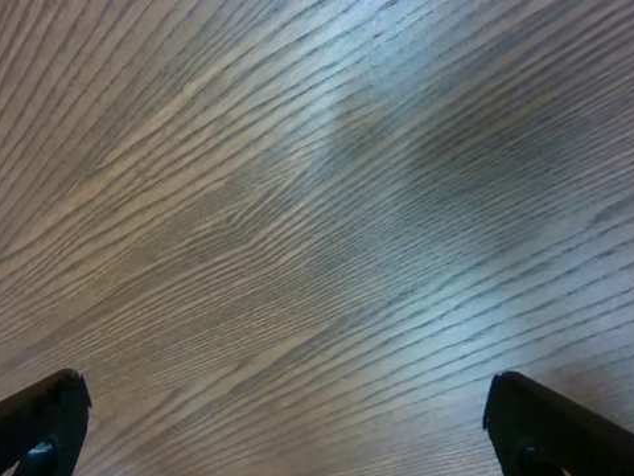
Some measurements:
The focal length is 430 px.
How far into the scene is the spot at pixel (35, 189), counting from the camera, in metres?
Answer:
0.284
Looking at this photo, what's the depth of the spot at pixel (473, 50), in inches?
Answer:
7.7
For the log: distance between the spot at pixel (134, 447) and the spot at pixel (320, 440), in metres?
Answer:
0.184
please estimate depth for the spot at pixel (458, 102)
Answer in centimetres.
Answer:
20.5
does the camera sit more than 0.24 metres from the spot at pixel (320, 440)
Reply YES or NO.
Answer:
YES
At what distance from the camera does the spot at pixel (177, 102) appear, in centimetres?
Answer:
23.5
